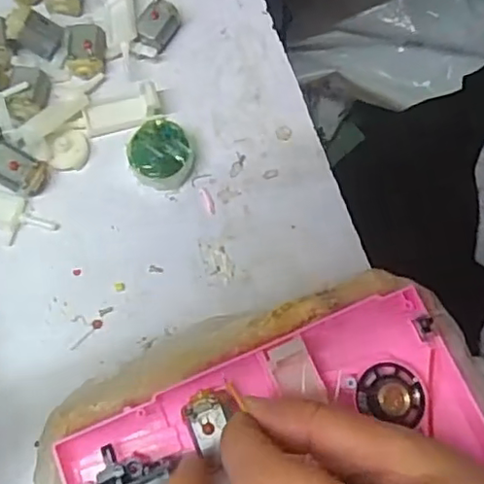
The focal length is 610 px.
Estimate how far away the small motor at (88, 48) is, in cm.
33.3
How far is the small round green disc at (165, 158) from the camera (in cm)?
31.4
